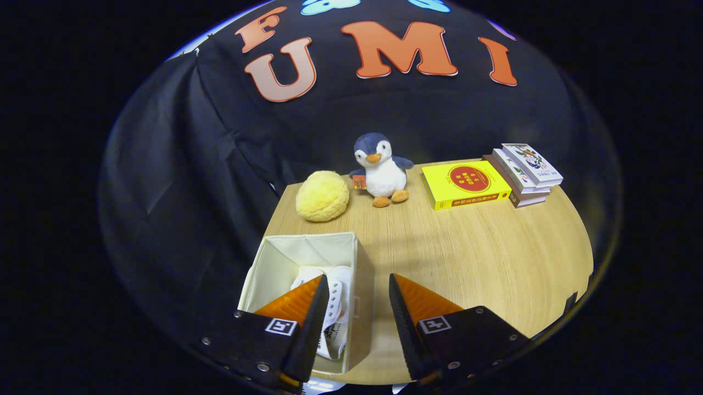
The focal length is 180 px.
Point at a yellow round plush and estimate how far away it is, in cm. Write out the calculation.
Position in the image: (323, 195)
Edges: (295, 196), (349, 196)
Size in the image = 349 - 295 = 54 px
Real size ≈ 15.2 cm
Distance from the camera = focal length × real size / size in the image = 180 × 15.2 / 54 = 50.7 cm
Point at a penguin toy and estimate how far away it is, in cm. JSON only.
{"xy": [381, 171], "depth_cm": 47.7}
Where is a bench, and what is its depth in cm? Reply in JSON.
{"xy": [473, 258], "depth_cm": 33.7}
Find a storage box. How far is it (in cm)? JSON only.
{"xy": [307, 263], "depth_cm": 39.5}
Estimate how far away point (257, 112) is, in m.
0.63
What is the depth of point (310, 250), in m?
0.34
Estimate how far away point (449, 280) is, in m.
0.32
